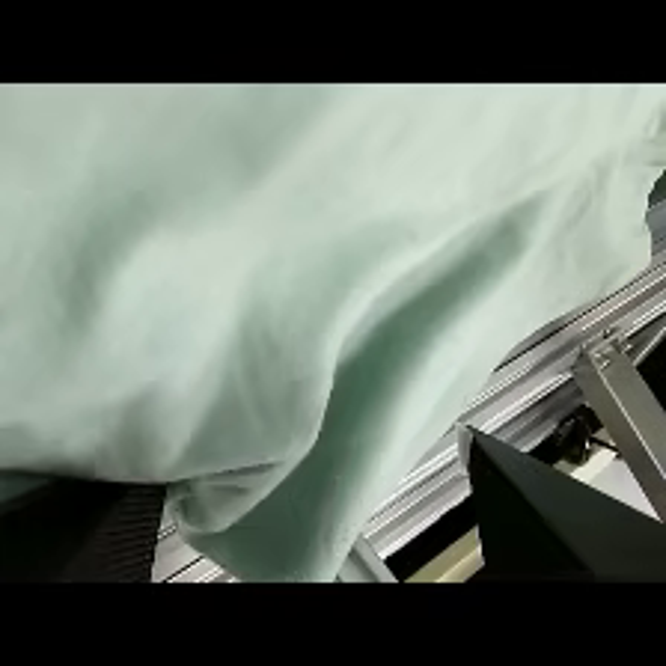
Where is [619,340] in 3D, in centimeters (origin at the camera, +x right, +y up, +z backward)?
(16.5, 0.2, -38.1)

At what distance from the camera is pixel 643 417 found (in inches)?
14.04

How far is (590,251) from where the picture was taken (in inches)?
10.95

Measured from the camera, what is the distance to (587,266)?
0.279 metres

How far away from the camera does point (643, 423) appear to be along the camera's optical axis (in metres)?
0.355

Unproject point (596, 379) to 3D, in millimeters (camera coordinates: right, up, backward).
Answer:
(148, -18, -369)

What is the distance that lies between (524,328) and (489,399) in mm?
77

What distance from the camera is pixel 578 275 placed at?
10.93 inches

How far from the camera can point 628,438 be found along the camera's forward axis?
0.359 meters

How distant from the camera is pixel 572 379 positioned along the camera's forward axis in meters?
0.387

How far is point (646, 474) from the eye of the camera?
35.3 cm

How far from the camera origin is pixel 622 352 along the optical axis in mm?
375

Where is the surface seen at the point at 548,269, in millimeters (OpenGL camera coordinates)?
(86, 27, -259)
